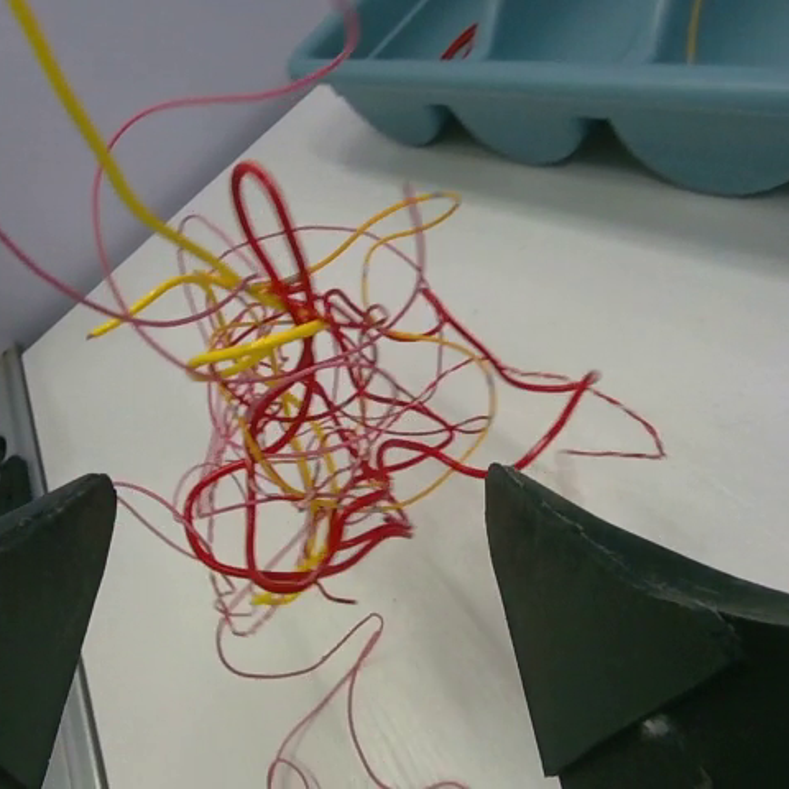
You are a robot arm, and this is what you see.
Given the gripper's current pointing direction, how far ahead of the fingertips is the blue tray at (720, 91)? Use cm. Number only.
17.7
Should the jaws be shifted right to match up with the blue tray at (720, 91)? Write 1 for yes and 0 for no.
1
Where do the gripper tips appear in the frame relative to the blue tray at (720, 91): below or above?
below
